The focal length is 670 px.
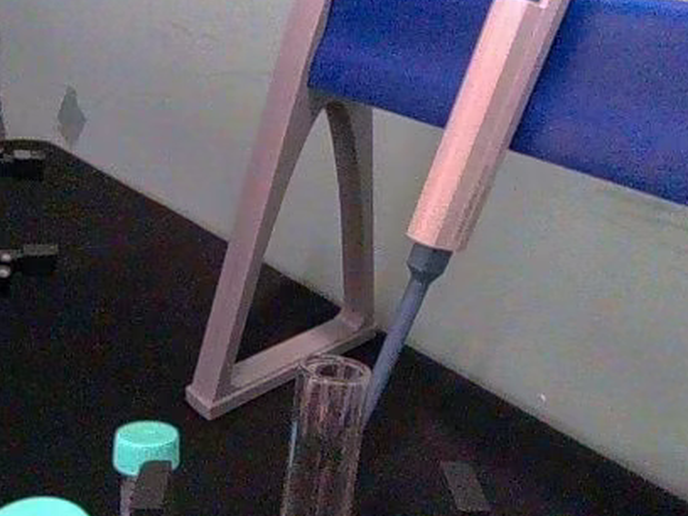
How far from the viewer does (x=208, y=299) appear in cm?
53.2

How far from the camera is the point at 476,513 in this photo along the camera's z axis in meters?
0.148

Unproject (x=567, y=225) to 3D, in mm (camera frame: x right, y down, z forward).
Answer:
(133, -20, 414)

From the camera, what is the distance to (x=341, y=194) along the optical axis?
446 millimetres

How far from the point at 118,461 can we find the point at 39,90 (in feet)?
2.407

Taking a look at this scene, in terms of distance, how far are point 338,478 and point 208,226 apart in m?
0.519

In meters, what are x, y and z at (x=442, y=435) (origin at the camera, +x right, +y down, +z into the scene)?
(0.062, 0.113, 0.426)

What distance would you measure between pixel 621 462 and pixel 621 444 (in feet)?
0.044

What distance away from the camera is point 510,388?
0.471 m

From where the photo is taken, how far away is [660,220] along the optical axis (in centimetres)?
38.1

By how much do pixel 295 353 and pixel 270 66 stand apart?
23.8 cm

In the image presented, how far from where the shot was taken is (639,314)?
0.400 m

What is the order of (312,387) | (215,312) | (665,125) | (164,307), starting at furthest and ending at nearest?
(164,307) > (215,312) > (665,125) > (312,387)

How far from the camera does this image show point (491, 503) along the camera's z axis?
381 mm

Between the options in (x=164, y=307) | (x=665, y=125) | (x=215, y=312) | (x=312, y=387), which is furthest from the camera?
(x=164, y=307)

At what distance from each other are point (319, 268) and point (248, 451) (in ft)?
0.688

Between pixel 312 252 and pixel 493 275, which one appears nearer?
pixel 493 275

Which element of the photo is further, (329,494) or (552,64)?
(552,64)

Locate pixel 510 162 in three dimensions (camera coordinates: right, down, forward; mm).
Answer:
(102, -59, 427)

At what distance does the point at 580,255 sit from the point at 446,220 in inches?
6.73

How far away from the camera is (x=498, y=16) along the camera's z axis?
0.256m

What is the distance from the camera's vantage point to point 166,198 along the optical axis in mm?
692

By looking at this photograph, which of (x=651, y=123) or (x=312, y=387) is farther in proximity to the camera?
(x=651, y=123)
